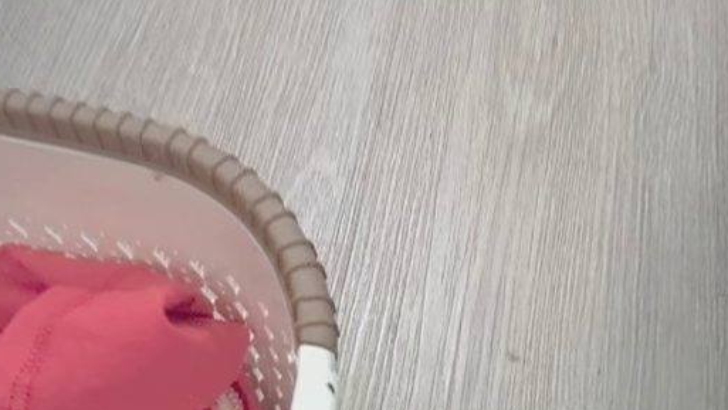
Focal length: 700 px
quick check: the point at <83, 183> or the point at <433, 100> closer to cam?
The point at <83, 183>
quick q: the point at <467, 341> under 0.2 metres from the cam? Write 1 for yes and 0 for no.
0
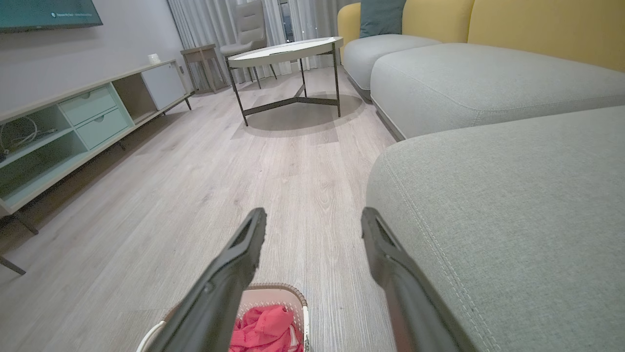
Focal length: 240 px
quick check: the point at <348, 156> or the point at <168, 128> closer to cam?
The point at <348, 156>
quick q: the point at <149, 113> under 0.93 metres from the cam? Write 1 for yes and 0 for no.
0
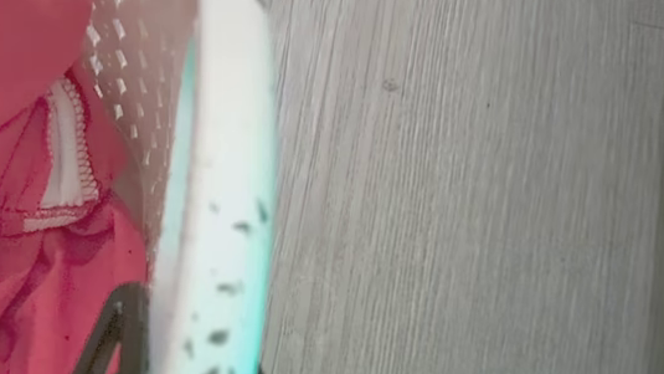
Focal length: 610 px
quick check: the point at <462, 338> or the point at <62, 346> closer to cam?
The point at <62, 346>
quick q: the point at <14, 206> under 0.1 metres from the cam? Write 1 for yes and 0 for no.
0
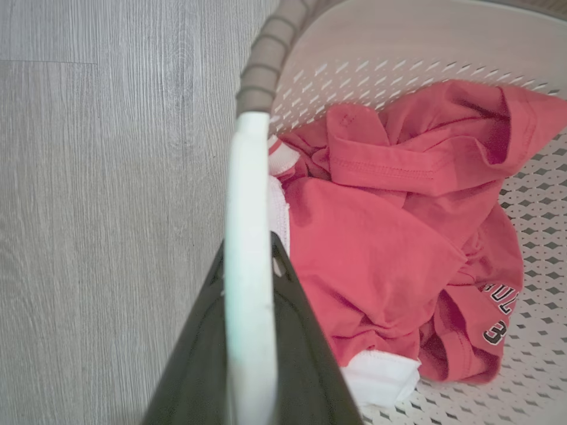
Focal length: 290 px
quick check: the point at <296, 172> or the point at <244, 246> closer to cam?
The point at <244, 246>
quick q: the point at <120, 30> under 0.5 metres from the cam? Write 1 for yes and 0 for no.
1
